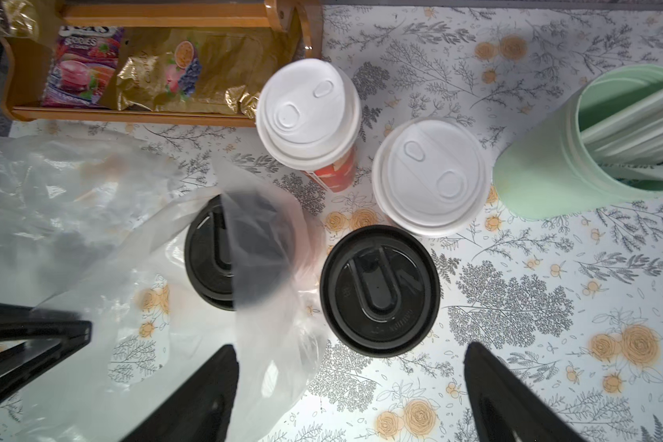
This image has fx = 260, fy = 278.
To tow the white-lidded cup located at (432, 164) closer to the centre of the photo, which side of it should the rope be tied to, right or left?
Left

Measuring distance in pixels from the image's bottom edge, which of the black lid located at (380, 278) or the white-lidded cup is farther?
The white-lidded cup

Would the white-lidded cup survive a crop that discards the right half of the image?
No

